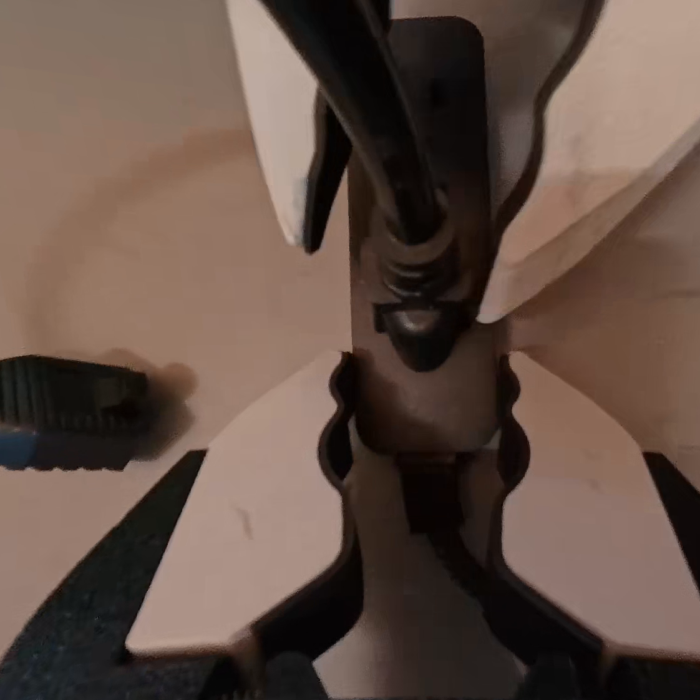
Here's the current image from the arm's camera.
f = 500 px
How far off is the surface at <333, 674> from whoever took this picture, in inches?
approximately 5.8 inches
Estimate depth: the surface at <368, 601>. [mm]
approximately 149 millimeters
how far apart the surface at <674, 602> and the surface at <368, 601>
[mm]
approximately 109 millimeters
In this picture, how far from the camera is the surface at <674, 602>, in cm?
approximately 5.7 centimeters
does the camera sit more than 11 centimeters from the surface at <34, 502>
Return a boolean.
true
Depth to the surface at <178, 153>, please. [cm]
approximately 18.1 centimeters
